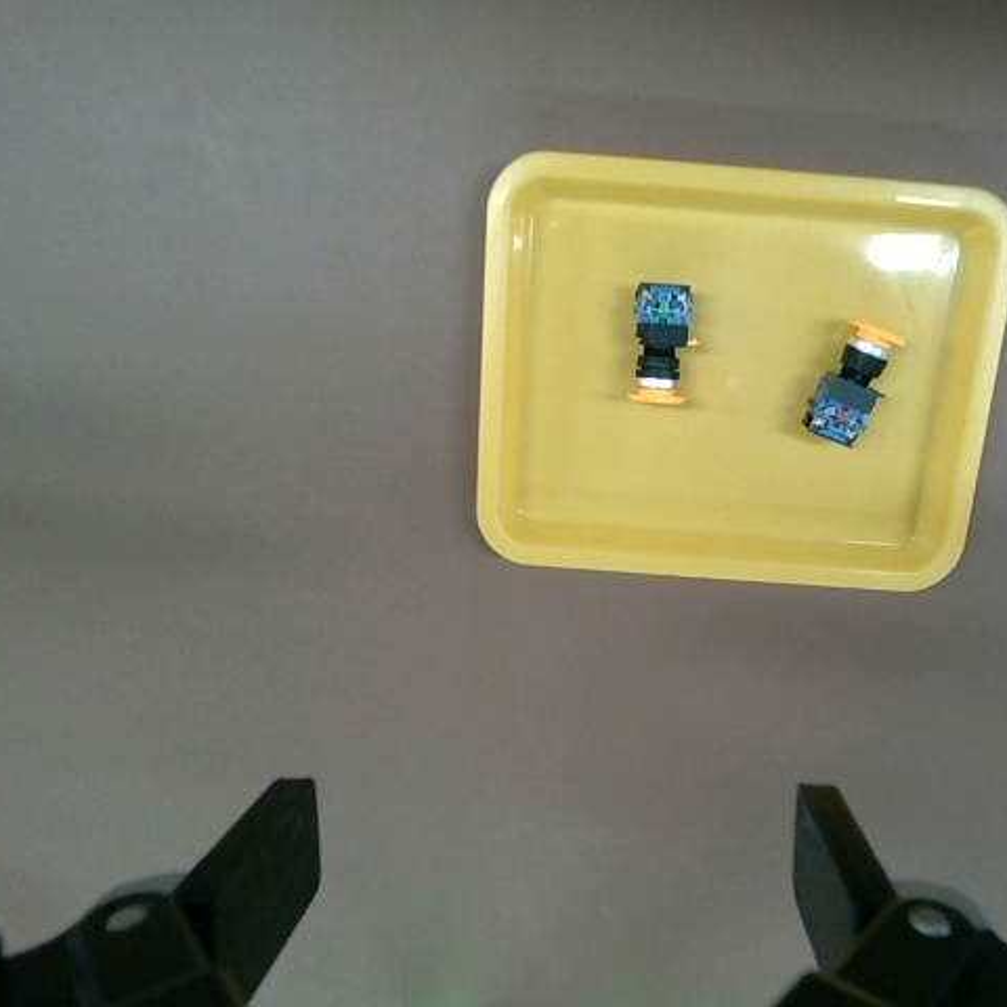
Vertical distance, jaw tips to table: 0.413 meters
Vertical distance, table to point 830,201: 0.018 meters
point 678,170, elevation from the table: 0.025 meters
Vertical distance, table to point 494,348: 0.022 meters
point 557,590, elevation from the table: 0.000 meters
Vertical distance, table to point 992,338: 0.022 meters
